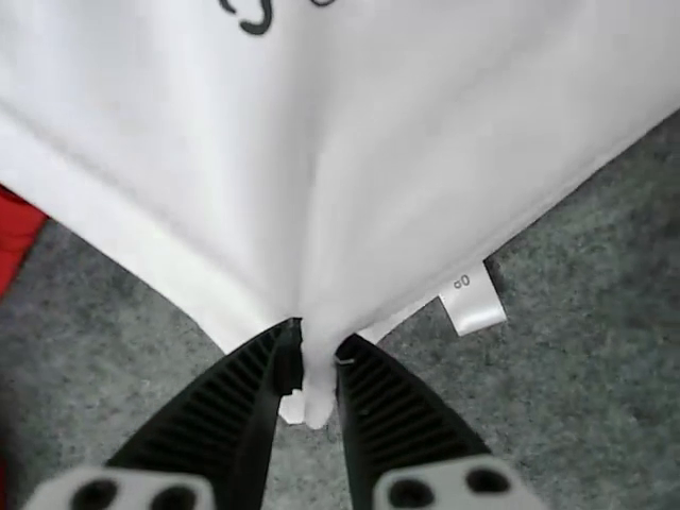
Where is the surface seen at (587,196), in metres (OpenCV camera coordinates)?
(0.065, -0.014, 0.123)

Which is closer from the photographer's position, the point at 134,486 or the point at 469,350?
the point at 134,486

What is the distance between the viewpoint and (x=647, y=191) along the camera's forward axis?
12.2 cm

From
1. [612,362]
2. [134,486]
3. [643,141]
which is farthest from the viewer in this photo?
[612,362]

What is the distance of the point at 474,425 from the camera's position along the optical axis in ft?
0.494

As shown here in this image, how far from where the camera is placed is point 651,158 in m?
0.119

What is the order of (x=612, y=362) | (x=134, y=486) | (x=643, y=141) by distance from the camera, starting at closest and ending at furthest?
(x=134, y=486) < (x=643, y=141) < (x=612, y=362)

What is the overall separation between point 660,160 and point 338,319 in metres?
0.089

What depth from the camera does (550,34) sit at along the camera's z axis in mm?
106

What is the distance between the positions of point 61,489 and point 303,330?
0.067 metres

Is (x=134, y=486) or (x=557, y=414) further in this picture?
(x=557, y=414)

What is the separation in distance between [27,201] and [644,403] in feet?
0.605

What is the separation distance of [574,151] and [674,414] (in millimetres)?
89

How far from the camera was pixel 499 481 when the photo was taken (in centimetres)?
7.6

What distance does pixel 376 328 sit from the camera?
5.34 inches

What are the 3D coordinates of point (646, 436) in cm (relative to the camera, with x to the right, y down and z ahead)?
(9.6, 5.6, 14.5)

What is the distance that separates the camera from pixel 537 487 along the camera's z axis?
0.511 ft

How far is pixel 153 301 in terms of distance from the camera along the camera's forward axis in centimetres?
14.5

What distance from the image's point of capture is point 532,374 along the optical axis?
0.142 meters

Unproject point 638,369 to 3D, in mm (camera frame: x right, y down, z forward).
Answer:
(88, 34, 138)

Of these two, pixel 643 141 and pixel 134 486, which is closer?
pixel 134 486

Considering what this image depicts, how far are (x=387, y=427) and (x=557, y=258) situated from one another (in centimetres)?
7.0

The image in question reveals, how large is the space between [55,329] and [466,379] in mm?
128
